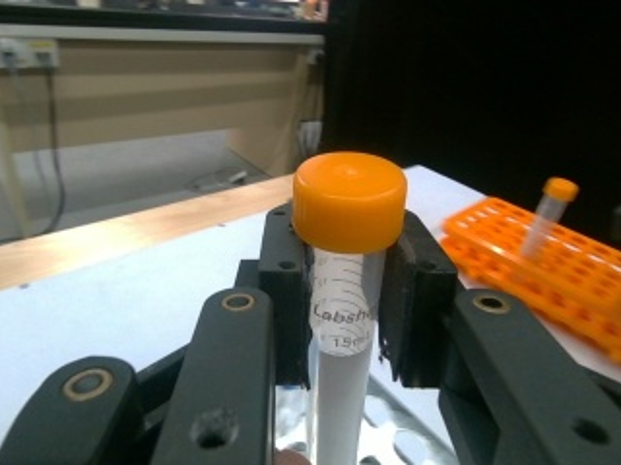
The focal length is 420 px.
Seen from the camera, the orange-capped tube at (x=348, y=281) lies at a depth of 4 inches.
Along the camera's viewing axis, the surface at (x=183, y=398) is 2 inches out.
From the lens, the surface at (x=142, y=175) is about 78 inches away.
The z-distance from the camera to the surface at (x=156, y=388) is 3 inches.
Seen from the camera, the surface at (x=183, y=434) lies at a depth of 2 inches.
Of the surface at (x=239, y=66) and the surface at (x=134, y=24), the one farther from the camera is the surface at (x=239, y=66).
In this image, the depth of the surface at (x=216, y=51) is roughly 63 inches.
